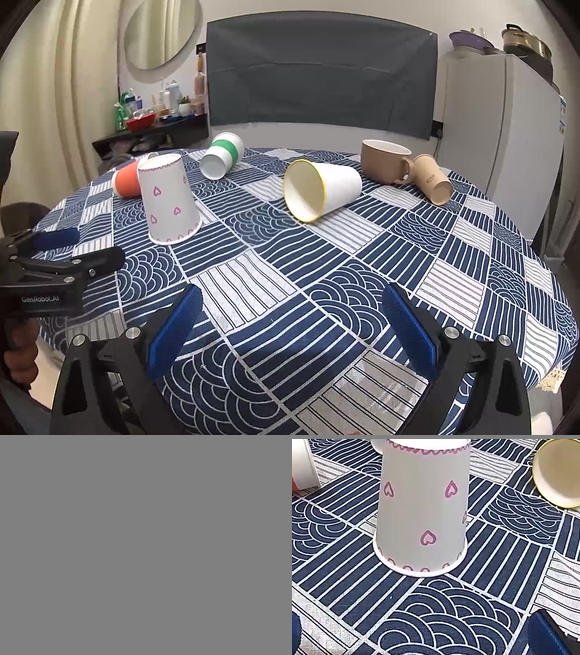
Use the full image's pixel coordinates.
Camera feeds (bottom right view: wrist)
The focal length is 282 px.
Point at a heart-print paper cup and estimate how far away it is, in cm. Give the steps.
Pixel: (423, 505)
Edges: (379, 496), (468, 500)
Span in pixels = sqrt((468 - 379)^2 + (500 - 496)^2) = 89 px
Actual span ≈ 5.6 cm
Depth = focal length * actual span / span in pixels = 282 * 5.6 / 89 = 17.7 cm
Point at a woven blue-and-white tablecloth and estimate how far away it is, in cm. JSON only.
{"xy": [459, 647], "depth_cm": 15.3}
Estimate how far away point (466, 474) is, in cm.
16.6
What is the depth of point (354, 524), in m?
0.235
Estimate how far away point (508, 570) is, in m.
0.201
